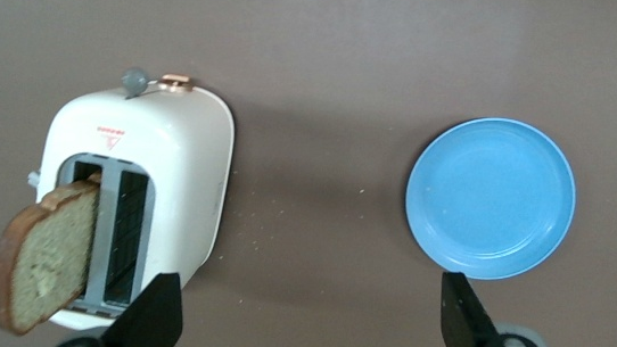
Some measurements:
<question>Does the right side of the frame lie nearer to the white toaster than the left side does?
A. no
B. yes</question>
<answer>A</answer>
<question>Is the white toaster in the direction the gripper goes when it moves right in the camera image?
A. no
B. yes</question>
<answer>A</answer>
